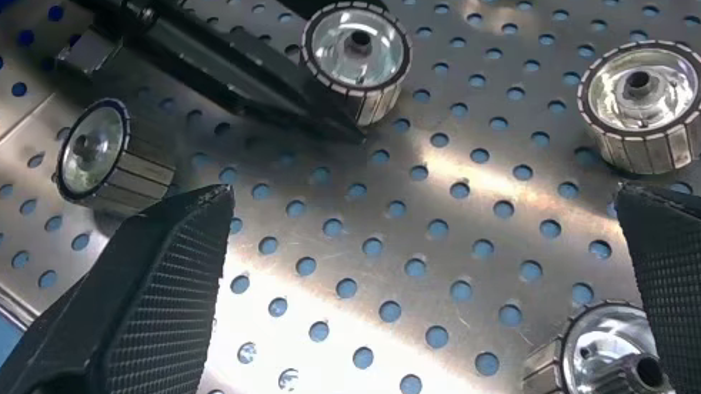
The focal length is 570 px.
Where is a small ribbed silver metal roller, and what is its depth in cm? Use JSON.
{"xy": [644, 94], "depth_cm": 17.8}
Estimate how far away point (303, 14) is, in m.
0.228
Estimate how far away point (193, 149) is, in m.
0.222
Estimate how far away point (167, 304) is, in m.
0.071
